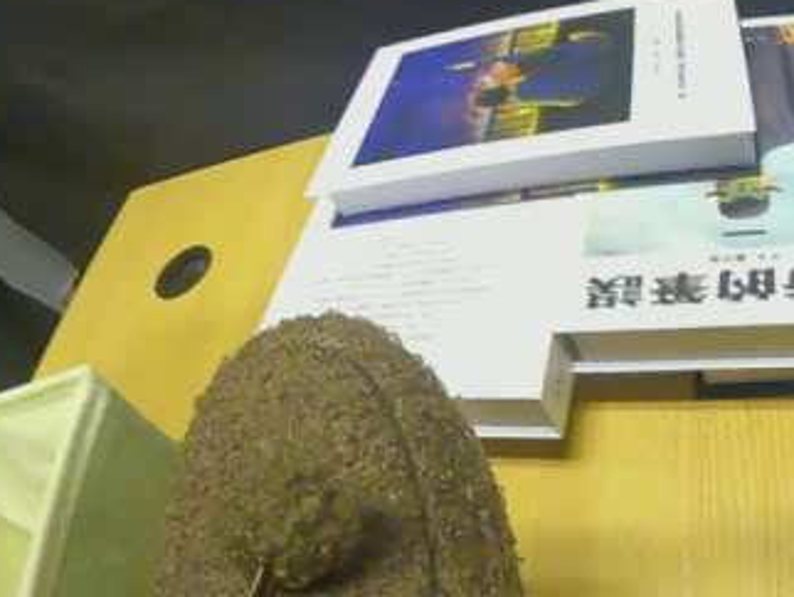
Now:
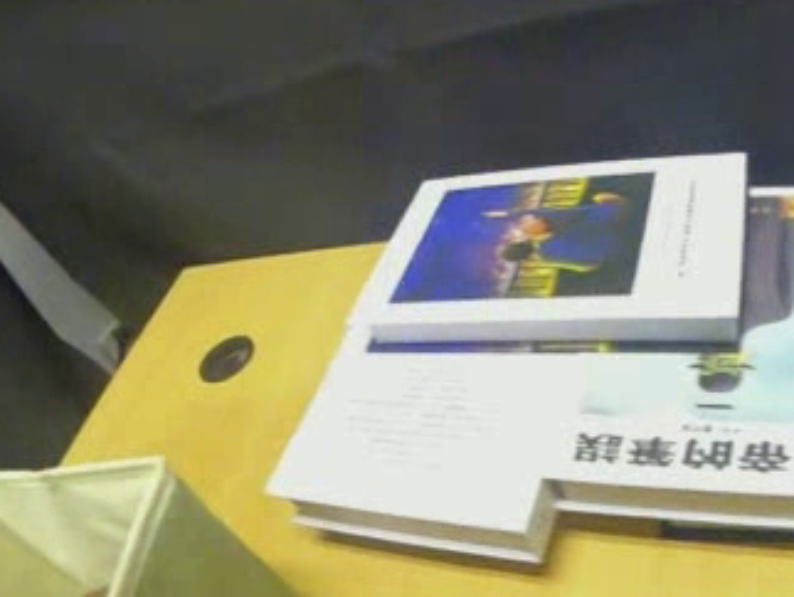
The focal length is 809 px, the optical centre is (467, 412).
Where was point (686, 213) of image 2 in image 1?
[676, 40]
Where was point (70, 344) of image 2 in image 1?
[20, 291]
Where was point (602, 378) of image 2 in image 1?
[608, 218]
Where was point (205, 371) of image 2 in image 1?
[162, 288]
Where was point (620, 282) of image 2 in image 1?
[614, 111]
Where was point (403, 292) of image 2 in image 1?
[366, 154]
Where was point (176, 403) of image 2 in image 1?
[132, 327]
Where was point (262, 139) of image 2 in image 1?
[196, 44]
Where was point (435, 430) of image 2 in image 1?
[420, 297]
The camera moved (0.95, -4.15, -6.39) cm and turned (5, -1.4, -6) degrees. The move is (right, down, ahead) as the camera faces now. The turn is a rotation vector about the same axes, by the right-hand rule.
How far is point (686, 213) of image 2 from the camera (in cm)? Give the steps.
Match in image 1: (676, 40)
Lens distortion: too large to triangulate
Depth by eye ≈ 45.0 cm
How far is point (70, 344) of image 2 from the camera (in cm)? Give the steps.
Match in image 1: (20, 291)
Lens distortion: too large to triangulate
Depth by eye ≈ 108.2 cm
